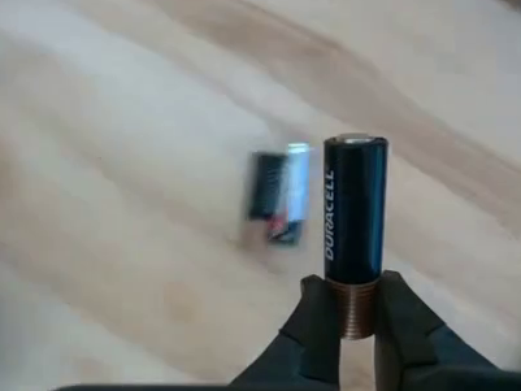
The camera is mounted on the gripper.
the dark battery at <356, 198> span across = 1.3 cm.
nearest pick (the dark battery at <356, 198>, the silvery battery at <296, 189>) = The dark battery.
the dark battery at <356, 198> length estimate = 4.1 cm.
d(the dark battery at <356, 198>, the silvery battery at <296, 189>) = 10.7 cm.
